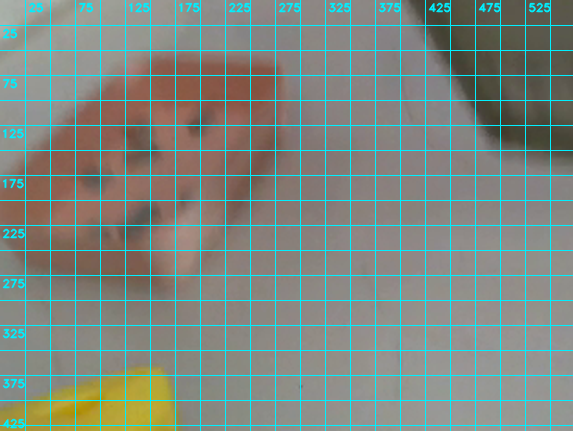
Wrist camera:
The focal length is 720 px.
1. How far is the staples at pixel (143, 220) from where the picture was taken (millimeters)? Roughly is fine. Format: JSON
{"estimate_mm": 469}
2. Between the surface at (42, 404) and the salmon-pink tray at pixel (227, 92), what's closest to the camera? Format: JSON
{"estimate": "surface at (42, 404)"}
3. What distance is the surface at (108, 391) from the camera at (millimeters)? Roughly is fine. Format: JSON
{"estimate_mm": 90}
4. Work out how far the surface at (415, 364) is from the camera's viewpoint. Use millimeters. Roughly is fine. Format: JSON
{"estimate_mm": 348}
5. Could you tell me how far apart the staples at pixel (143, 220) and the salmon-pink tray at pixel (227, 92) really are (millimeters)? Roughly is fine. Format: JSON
{"estimate_mm": 120}
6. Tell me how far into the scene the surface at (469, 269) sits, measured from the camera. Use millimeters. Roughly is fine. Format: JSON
{"estimate_mm": 382}
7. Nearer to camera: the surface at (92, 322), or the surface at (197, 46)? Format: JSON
{"estimate": "surface at (92, 322)"}
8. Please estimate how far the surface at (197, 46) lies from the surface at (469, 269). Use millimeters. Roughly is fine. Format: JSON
{"estimate_mm": 358}
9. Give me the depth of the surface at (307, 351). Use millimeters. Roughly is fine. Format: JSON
{"estimate_mm": 369}
